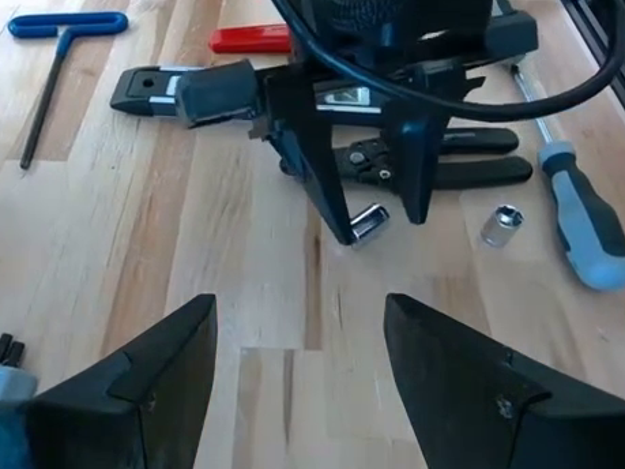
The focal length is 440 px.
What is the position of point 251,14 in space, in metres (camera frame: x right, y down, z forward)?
(-0.057, -0.201, 0.400)

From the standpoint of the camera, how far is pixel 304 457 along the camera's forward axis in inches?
8.04

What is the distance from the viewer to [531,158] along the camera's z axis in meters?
0.319

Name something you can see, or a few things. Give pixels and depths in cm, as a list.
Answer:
- grey-handled screwdriver [580,225]: 26.3 cm

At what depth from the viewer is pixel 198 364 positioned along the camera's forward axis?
82mm

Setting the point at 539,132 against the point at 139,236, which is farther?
the point at 539,132

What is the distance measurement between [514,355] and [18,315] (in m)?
0.249

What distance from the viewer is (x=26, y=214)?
0.865 ft

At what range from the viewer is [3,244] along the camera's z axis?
0.822 feet

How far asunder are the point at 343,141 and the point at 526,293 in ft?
0.496

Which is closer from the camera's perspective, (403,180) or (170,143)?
(403,180)

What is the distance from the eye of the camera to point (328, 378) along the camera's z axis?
0.740ft

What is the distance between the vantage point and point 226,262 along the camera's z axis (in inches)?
10.12

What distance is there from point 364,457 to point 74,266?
190 millimetres

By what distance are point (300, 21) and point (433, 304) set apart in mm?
163

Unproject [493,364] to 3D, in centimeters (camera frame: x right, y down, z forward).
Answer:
(2.8, 2.1, 7.2)

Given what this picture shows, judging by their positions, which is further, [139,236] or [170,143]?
[170,143]

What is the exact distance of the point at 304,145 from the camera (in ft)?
0.688
